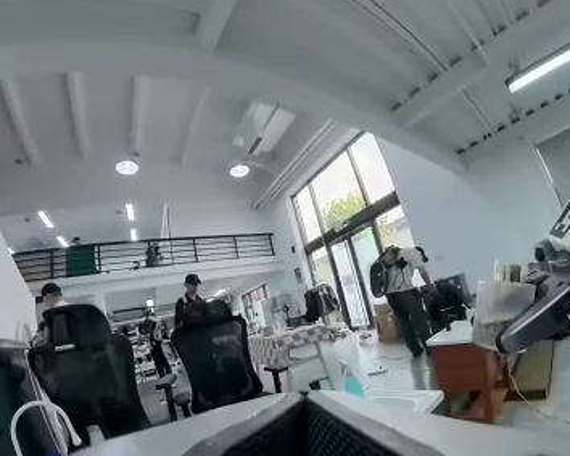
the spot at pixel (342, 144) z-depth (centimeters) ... 598.6
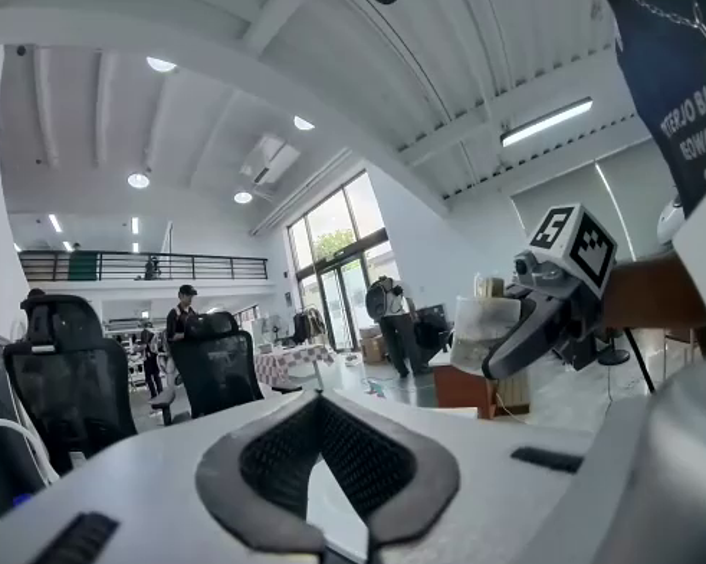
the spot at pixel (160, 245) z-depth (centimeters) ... 601.4
